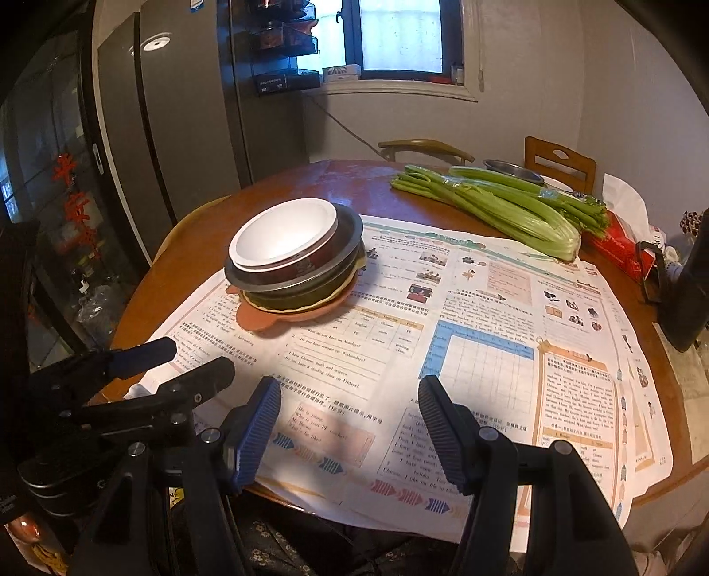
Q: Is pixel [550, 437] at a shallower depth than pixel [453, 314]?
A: yes
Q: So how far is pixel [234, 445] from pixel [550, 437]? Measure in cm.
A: 23.2
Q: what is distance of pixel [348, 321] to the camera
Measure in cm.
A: 26.7
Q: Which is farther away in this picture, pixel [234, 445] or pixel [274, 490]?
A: pixel [274, 490]
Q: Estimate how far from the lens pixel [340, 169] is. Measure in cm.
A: 67.9
